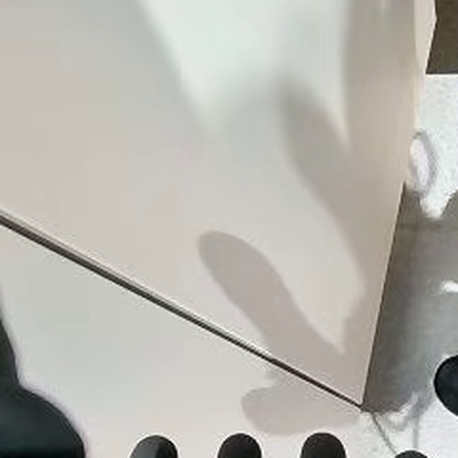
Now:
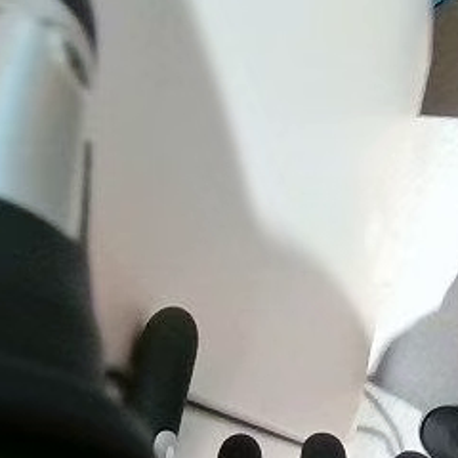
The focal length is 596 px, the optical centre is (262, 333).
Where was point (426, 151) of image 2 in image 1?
[442, 107]
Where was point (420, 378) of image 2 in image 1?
[434, 330]
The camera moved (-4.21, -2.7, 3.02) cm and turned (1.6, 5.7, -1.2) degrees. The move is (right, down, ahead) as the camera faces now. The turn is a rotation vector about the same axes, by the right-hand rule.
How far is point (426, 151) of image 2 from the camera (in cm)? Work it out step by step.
Match in image 1: (442, 107)
Lens distortion: too large to triangulate
Depth ≈ 62.7 cm
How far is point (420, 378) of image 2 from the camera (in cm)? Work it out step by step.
Match in image 1: (434, 330)
Lens distortion: small
Corrected for the turn = (434, 330) rotated by (-1.6, -5.7, 1.2) degrees = (371, 349)
Disparity in x = 371 − 420 = -49 px
Pixels from centre = 371 − 262 = 109 px
Depth = (focal length × move right − pixels from centre × move ahead) ÷ disparity = (596 × (-4.21) − 109 × 3.02) ÷ (-49) = (-2509.16 − 329.18) ÷ (-49) = -2838.34 ÷ (-49) = 57.9 cm
